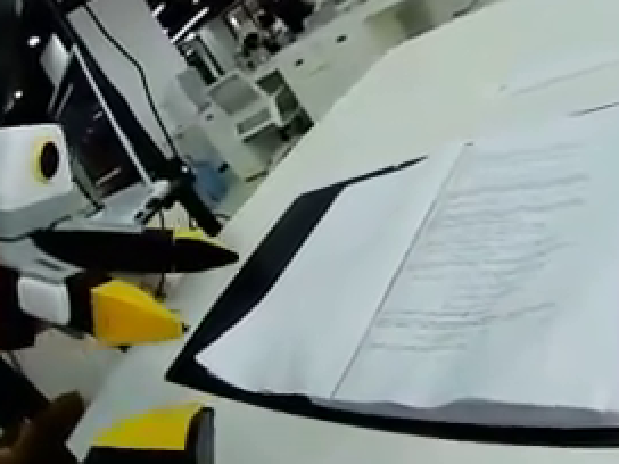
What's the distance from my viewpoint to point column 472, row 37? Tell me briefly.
Point column 472, row 37 is at a depth of 84 cm.

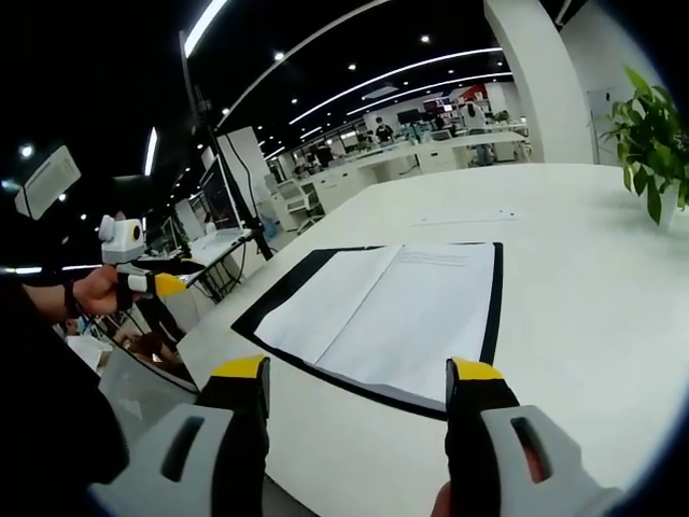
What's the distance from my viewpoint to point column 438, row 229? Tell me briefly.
Point column 438, row 229 is at a depth of 49 cm.

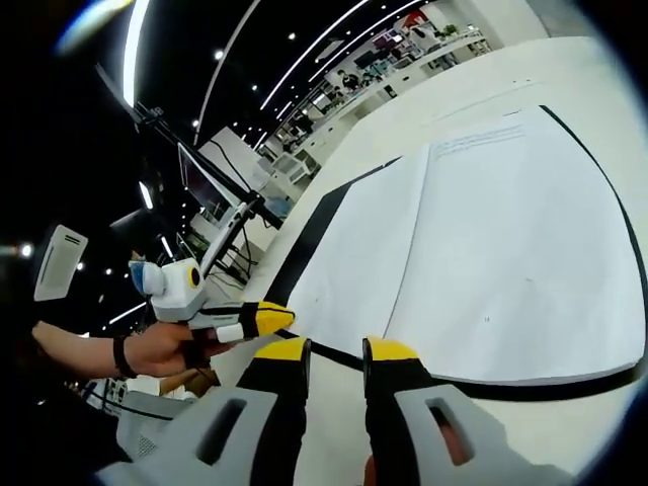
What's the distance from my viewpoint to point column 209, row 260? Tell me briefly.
Point column 209, row 260 is at a depth of 47 cm.

